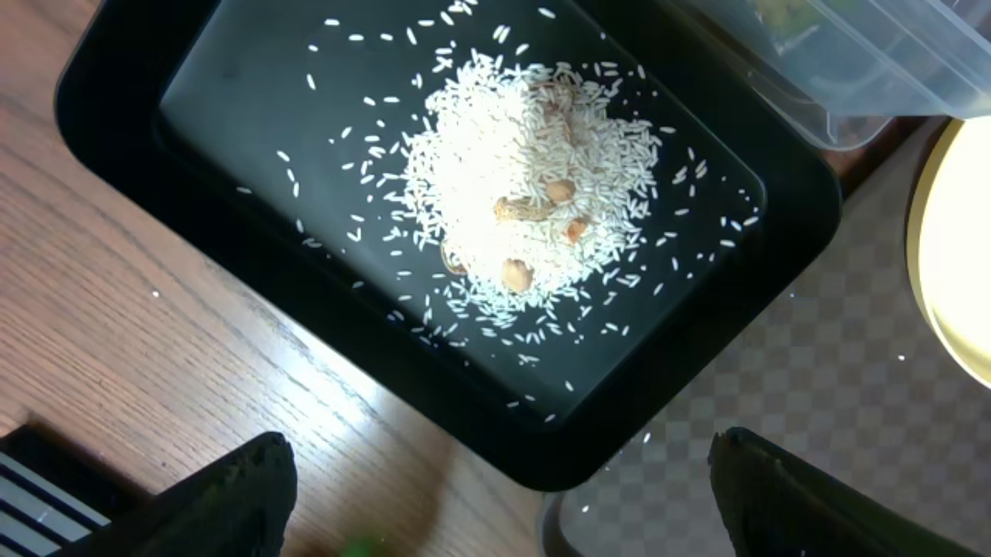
fingertips to the black tray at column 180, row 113 (metres): 0.226
